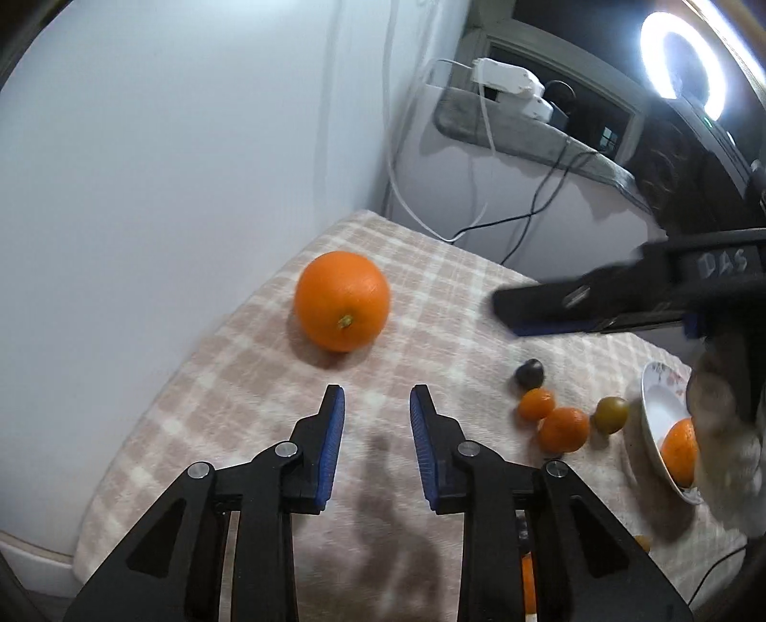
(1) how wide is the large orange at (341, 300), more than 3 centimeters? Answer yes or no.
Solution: yes
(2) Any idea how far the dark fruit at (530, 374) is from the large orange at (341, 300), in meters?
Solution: 0.157 meters
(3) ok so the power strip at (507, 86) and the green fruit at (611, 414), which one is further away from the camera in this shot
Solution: the power strip
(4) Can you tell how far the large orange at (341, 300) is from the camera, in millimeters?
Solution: 175 millimeters
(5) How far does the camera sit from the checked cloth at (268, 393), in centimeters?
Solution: 17.3 centimeters
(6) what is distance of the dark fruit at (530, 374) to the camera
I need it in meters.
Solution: 0.208 meters
